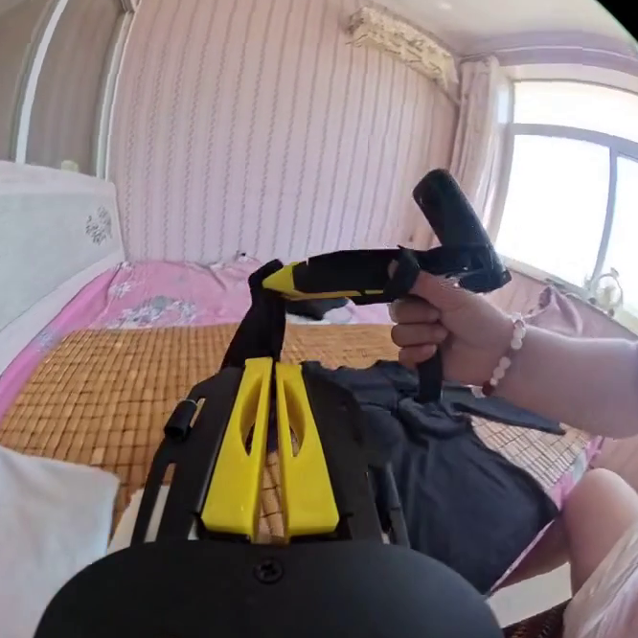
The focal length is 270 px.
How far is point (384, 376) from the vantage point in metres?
0.720

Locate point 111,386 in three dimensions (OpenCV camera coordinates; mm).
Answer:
(-453, 136, 464)

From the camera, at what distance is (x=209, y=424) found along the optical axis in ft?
0.255

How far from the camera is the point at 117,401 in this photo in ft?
1.412

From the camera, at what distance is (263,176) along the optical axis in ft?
5.269

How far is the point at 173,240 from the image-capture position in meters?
1.535

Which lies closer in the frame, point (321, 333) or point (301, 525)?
point (301, 525)

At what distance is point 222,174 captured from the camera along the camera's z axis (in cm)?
149.8

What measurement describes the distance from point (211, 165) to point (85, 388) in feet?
4.904

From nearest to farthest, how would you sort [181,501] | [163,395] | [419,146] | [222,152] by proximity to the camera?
1. [181,501]
2. [163,395]
3. [222,152]
4. [419,146]

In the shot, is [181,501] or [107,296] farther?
[107,296]

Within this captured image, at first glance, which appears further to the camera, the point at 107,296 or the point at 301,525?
the point at 107,296

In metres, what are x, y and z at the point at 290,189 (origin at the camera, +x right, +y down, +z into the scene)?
(-0.166, -0.874, 1.715)

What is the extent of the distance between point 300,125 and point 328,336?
1.416 meters

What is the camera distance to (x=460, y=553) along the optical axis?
0.972 feet

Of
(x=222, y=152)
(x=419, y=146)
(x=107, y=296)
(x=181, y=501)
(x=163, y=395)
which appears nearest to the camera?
(x=181, y=501)

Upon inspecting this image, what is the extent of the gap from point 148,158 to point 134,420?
1565 millimetres

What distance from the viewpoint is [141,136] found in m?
1.161

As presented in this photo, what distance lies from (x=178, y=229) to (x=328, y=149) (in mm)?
1100

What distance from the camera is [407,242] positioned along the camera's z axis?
224.4 centimetres

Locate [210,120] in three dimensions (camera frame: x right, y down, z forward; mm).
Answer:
(-580, -1202, 1288)

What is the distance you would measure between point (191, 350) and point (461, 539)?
742mm

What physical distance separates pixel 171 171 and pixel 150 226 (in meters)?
0.363
